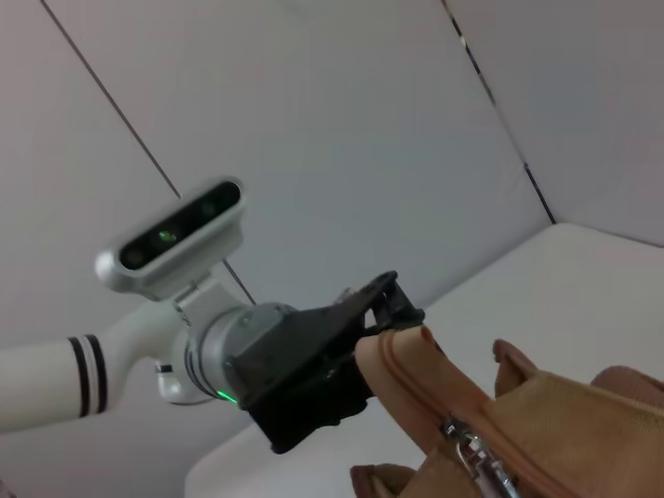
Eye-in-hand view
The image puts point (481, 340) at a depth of 73 centimeters.
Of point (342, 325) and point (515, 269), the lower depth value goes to point (342, 325).
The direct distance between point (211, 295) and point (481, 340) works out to 44 centimeters.
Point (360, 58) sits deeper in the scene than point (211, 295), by 43 centimeters.
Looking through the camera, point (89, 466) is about 83 centimeters away.
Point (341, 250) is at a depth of 84 centimeters.
